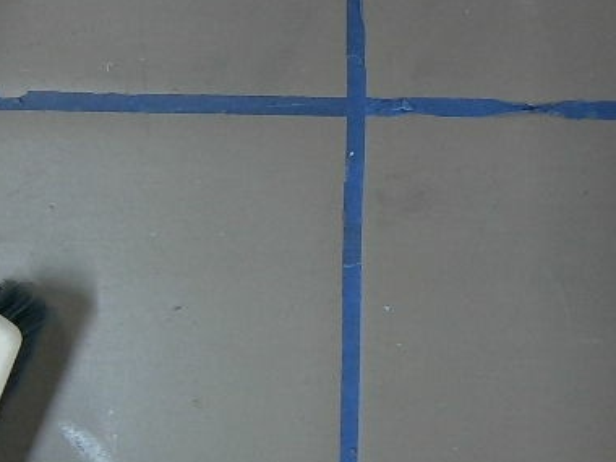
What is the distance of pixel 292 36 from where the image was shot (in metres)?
0.397

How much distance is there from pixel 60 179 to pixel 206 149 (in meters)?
0.080

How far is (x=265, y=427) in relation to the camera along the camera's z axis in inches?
16.04

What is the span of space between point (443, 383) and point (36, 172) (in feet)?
0.804

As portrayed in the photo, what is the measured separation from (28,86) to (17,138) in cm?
2.8

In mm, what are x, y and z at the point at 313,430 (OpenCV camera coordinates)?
(3, 108, 407)

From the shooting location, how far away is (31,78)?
400mm

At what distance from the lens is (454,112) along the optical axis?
397mm

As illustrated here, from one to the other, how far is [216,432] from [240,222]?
114 mm

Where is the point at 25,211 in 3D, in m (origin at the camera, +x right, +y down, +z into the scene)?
(-0.151, -0.010, 0.404)

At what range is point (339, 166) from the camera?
1.312ft

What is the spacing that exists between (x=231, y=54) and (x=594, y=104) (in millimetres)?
192

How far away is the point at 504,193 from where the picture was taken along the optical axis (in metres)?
0.399

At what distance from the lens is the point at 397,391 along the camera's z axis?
405mm

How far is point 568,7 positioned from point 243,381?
10.28 inches

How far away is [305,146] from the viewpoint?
1.311 feet

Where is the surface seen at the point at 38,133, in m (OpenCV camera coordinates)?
(-0.143, -0.052, 0.402)

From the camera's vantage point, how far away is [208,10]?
0.397 metres
